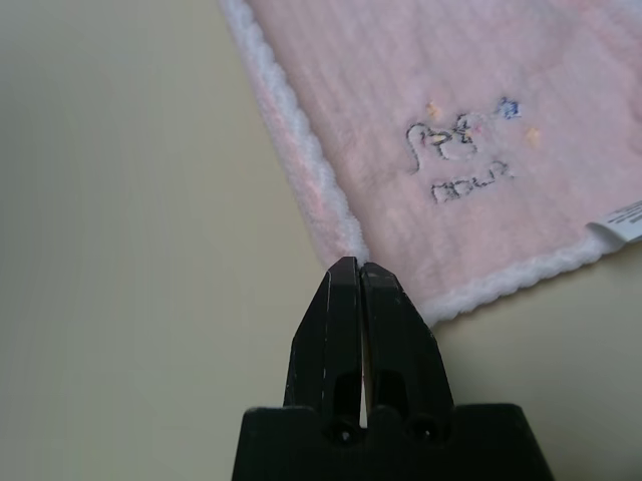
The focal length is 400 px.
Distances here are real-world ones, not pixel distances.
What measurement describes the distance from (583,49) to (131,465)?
276 millimetres

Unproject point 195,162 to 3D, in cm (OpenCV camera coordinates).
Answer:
(-6.1, -4.0, 20.1)

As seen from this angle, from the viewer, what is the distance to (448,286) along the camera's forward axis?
15.4 centimetres

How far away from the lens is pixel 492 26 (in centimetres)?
20.2

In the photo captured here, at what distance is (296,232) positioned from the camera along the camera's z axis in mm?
185

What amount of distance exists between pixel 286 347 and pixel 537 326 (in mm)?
107

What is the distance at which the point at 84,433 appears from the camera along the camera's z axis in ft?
0.535

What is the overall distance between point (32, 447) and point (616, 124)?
0.947 feet

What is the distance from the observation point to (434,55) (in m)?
0.195

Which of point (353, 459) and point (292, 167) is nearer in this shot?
point (353, 459)

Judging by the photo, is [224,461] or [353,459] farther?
[224,461]

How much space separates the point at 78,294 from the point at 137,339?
0.124 feet

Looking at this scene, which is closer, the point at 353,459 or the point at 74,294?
the point at 353,459

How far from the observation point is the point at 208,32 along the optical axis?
22.8cm

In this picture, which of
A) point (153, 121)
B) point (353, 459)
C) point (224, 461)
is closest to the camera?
point (353, 459)

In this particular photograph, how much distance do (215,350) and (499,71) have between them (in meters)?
0.183

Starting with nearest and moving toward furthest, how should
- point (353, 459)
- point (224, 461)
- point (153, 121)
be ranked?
point (353, 459) < point (224, 461) < point (153, 121)

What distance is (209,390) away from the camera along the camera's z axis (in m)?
0.165

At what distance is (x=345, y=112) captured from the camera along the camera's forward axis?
178 millimetres

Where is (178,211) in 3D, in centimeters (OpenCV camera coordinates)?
(-6.7, -1.4, 19.3)

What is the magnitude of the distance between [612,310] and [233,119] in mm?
198

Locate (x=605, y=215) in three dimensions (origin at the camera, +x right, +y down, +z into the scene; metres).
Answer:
(0.118, -0.010, 0.159)

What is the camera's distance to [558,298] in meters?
0.169
